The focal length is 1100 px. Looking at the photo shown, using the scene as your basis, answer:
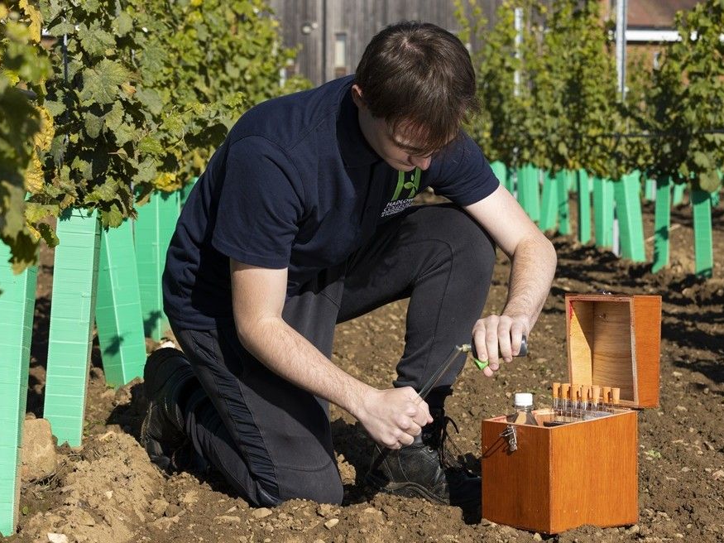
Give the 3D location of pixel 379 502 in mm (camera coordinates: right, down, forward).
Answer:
(51, 679, 3216)

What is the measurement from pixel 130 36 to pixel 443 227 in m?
1.57

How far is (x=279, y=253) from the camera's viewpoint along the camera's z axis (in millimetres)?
2812

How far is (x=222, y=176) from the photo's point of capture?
300 cm

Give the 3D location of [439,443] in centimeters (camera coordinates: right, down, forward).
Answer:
(24, 52, 334)

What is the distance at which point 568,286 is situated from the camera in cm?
820

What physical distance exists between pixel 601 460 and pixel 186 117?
98.5 inches

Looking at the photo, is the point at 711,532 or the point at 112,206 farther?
the point at 112,206

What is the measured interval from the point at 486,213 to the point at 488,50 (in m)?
13.2

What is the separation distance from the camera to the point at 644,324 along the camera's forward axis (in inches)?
123

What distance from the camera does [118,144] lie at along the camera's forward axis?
3592mm

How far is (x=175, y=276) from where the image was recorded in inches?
128

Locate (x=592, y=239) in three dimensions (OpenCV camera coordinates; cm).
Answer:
(255, -35, 1211)

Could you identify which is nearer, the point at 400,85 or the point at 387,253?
the point at 400,85

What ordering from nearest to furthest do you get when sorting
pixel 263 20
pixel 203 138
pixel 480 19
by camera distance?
1. pixel 203 138
2. pixel 263 20
3. pixel 480 19

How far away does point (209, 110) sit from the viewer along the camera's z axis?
4.57 meters

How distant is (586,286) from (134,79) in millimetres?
5122

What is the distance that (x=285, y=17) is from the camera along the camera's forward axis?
30.6m

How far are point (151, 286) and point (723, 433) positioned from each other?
269 centimetres

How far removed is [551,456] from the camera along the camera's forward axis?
2.68 metres

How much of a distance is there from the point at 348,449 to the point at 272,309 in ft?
3.70

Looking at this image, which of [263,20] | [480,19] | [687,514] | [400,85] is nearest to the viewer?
[400,85]

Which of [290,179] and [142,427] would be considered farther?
[142,427]
